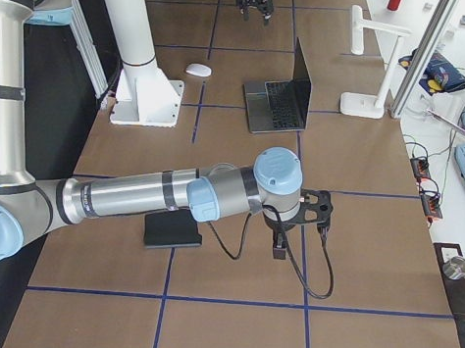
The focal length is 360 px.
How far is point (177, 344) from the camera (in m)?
0.95
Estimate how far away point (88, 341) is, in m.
0.95
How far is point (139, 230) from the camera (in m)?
1.15
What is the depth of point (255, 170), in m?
0.60
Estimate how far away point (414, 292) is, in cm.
103.1
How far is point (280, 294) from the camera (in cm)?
102.9
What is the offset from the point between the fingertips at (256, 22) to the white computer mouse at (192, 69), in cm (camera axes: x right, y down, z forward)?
-26.5, 8.9, 24.6
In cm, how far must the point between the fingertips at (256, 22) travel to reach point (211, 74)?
31.8
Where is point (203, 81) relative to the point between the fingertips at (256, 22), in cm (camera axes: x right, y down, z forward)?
-21.5, 15.6, 21.3
